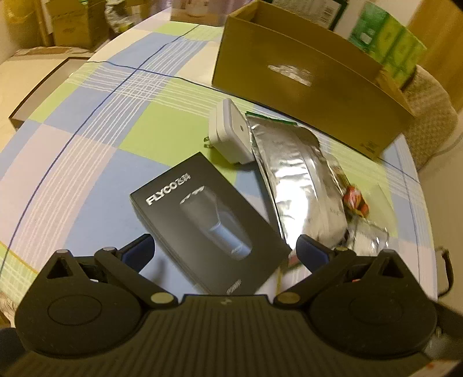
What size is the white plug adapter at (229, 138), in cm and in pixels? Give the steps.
Physical size ≈ 7.6 cm
Edges: (222, 100), (234, 164)
Apparent size = √((234 − 222)² + (164 − 100)²) = 65 px
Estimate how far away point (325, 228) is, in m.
0.200
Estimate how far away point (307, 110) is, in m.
0.319
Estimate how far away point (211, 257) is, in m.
0.159
